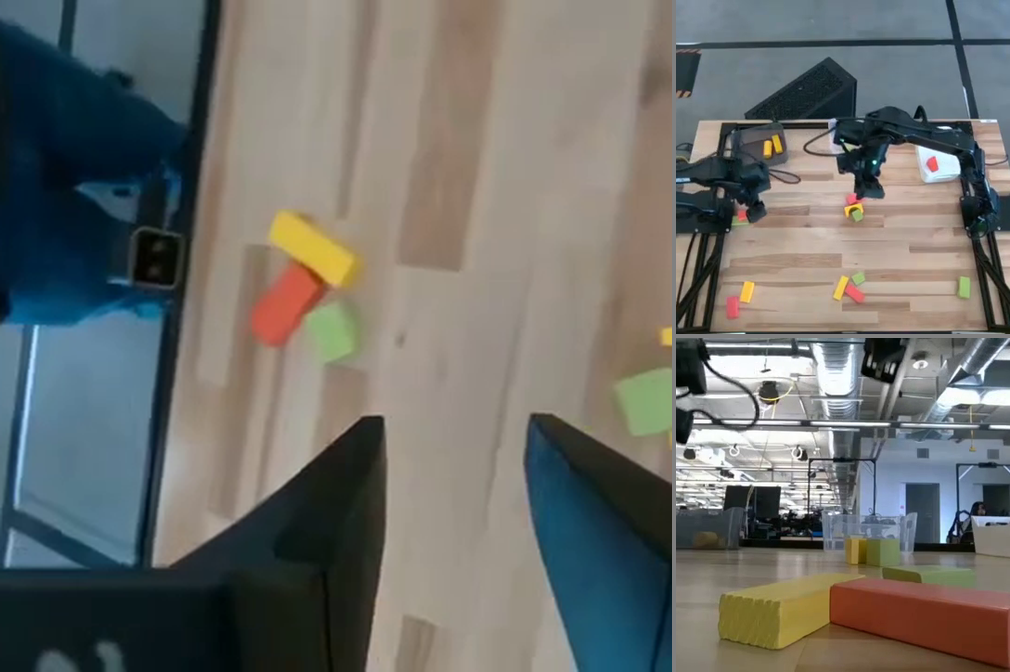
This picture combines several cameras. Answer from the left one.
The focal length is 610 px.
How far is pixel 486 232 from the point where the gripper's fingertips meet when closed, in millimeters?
285

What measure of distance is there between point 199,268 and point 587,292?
0.30 m

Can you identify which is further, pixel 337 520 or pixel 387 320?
pixel 387 320

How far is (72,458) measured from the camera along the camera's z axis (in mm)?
1724

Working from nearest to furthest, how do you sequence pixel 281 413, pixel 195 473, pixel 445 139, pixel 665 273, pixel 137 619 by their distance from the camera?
pixel 137 619, pixel 665 273, pixel 445 139, pixel 281 413, pixel 195 473

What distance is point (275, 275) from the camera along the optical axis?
457 mm

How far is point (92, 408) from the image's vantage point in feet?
5.53

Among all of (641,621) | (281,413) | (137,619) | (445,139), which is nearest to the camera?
(137,619)

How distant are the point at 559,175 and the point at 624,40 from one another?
81 mm

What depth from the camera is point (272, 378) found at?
1.501 feet

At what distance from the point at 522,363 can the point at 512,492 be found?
78mm

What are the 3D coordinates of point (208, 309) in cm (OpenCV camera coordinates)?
(-9.9, -2.1, 49.1)

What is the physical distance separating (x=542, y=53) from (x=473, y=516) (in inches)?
11.23

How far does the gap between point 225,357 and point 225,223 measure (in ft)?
0.34

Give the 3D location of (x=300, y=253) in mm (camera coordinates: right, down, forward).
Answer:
(-24, -58, 428)

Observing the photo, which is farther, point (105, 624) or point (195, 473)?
point (195, 473)

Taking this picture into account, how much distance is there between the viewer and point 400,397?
0.40 metres

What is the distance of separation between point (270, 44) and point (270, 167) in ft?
0.31

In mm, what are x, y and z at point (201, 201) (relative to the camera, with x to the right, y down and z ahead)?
(-106, -108, 498)

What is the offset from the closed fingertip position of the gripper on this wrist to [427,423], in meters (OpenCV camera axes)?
(0.038, 0.037, 0.282)

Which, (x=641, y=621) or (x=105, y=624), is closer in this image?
(x=105, y=624)

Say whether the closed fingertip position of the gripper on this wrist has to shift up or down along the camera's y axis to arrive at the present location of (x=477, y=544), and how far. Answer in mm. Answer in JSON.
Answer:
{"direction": "down", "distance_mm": 110}

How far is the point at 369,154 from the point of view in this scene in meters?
0.42

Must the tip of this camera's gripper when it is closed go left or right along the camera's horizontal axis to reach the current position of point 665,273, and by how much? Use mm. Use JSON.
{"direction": "right", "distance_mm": 158}

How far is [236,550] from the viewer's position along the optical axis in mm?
63

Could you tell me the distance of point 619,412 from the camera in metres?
0.33

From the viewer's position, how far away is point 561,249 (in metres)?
0.34
